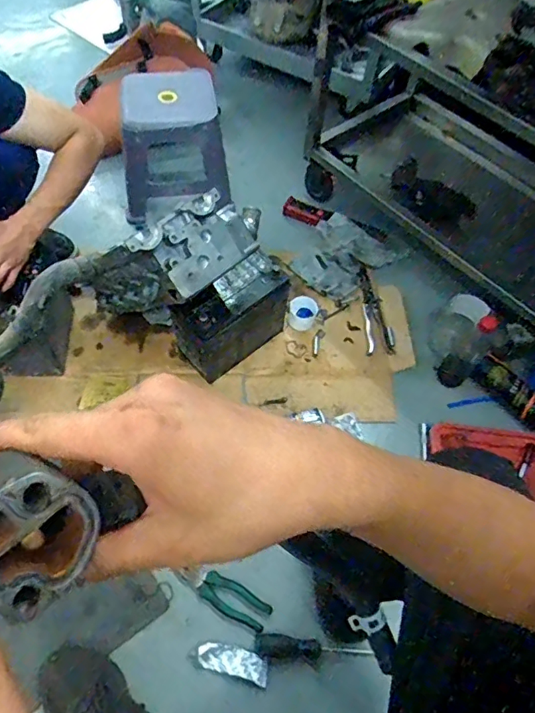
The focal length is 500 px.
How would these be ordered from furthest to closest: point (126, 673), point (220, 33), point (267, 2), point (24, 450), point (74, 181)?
point (220, 33)
point (267, 2)
point (74, 181)
point (126, 673)
point (24, 450)

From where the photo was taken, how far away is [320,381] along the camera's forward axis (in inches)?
44.75

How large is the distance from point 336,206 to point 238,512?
4.105ft

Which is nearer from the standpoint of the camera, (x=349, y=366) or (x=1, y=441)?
(x=1, y=441)

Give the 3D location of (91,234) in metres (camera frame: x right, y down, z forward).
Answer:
(-0.505, -0.351, 1.432)

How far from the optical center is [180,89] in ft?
3.955

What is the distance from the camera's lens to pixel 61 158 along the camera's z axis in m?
0.946

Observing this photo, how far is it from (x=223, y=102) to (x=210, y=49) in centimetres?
18.3

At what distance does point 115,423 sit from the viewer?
8.27 inches

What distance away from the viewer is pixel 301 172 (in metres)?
1.450

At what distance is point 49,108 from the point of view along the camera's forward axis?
90.5 cm

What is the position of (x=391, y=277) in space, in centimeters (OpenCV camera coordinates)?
(31.2, -19.7, 125.1)

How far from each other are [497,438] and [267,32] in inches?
52.23

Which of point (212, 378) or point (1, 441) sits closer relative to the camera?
point (1, 441)

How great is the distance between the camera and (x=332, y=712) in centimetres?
82.1

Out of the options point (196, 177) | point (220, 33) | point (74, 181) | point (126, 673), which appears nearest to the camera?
point (126, 673)

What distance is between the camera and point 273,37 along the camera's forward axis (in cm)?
149.1

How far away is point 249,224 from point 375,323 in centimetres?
44.6

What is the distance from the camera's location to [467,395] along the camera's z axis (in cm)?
113.3

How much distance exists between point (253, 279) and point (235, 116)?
938 mm

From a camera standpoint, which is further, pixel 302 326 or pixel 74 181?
pixel 302 326

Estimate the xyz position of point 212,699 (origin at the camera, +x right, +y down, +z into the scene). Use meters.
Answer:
(-0.090, 0.558, 0.812)

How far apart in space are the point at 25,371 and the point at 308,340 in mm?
641
